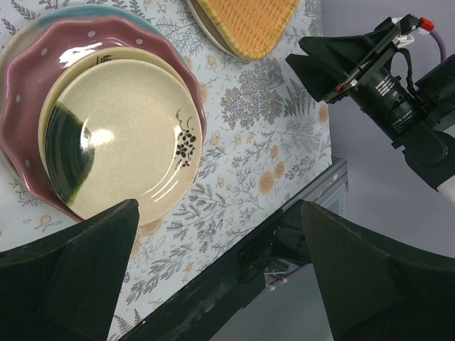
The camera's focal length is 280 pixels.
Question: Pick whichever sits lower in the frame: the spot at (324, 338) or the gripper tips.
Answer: the spot at (324, 338)

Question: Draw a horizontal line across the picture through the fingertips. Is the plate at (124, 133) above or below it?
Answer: above

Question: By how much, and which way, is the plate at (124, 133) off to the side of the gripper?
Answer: 89mm left

